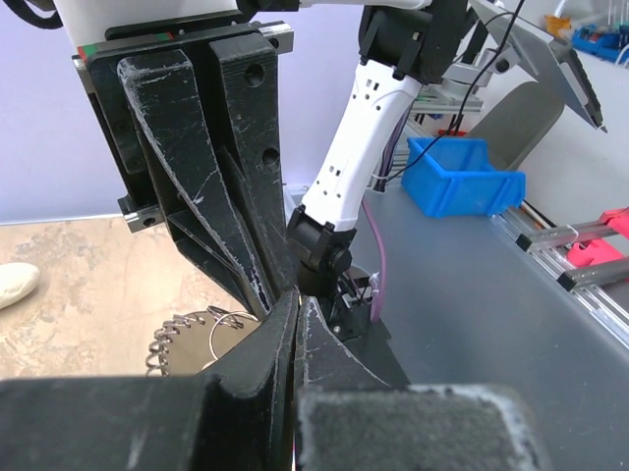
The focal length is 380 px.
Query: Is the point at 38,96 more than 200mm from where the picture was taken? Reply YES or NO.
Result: YES
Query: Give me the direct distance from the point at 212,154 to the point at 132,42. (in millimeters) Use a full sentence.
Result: The point at 212,154 and the point at 132,42 are 43mm apart.
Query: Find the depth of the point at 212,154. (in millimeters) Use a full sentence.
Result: The distance between the lens and the point at 212,154 is 142mm.
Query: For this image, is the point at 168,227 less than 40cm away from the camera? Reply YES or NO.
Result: YES
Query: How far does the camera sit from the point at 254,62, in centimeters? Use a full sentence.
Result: The point at 254,62 is at a depth of 13cm.
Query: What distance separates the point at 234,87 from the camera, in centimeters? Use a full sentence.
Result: From the viewpoint of this photo, the point at 234,87 is 13cm away.
